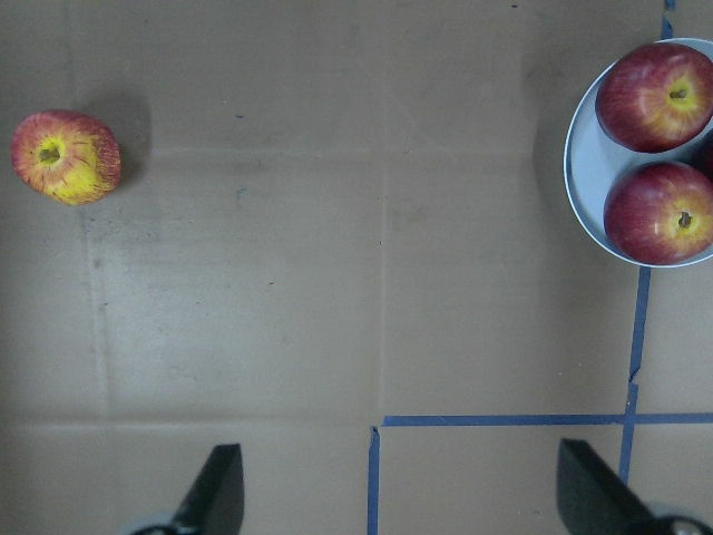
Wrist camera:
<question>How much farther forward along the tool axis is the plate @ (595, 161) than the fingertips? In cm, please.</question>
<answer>28.2 cm</answer>
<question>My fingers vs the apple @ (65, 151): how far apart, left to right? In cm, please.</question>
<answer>Left 22.2 cm</answer>
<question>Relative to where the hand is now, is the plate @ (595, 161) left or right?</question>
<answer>Right</answer>
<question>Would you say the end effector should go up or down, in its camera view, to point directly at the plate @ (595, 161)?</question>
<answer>Up</answer>
